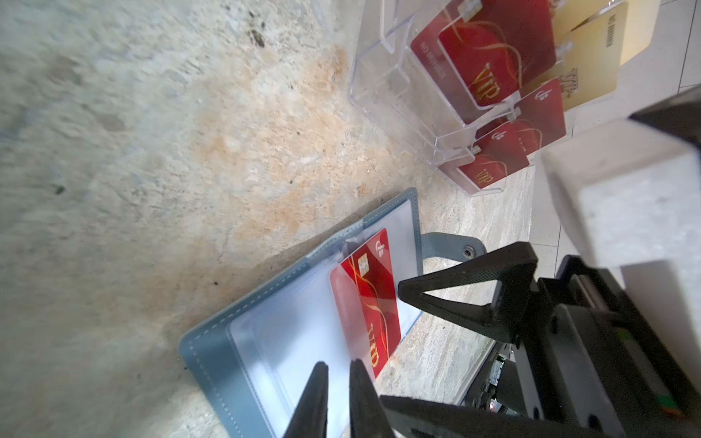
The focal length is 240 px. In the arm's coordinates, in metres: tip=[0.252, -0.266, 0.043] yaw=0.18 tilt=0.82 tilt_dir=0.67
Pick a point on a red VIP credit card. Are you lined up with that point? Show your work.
Red VIP credit card: at (366, 266)
Where the gripper would land if lowered straight down: (292, 344)
Error right in the image: about 0.051 m
Error up in the image: about 0.026 m
Image right, in the arm's axes = (cos(yaw), sin(yaw)) = (cos(0.18), sin(0.18)) = (0.984, 0.179)
Image up, in the arm's axes = (-sin(yaw), cos(yaw)) = (-0.179, 0.984)
Move = error right * image right + error up * image up = 0.051 * (0.984, 0.179) + 0.026 * (-0.179, 0.984) = (0.046, 0.035) m
New position = tip + move = (0.252, -0.266) + (0.046, 0.035) = (0.298, -0.231) m
Distance to move = sqrt(0.046^2 + 0.035^2) = 0.058 m
Lined up (within 0.02 m)? 0.058 >= 0.02, so no
